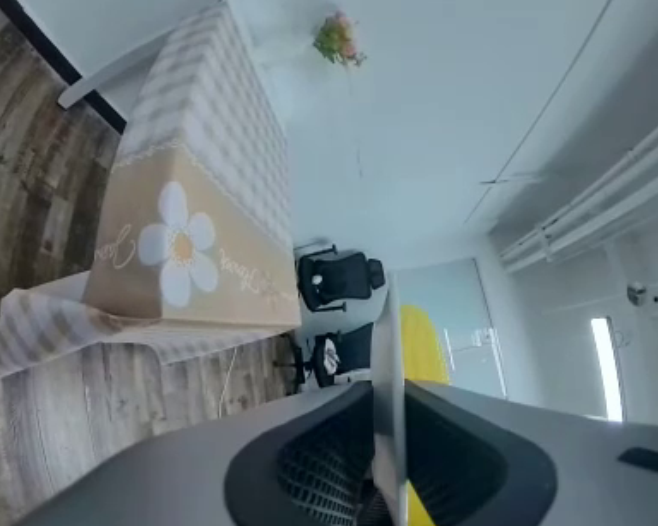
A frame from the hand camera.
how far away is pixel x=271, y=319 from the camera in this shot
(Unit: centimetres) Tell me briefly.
Estimated at 66.0cm.
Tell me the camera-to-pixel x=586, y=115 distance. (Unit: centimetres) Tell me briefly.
About 97.4cm.
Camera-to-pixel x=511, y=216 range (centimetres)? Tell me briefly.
Around 236.9cm.
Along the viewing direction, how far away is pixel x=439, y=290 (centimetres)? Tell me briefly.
About 283.3cm.
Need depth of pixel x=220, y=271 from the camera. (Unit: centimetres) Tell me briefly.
Maybe 47.1cm.
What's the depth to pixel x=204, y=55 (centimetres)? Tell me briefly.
Estimated at 45.0cm.
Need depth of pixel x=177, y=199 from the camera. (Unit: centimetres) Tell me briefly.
Close to 37.6cm.
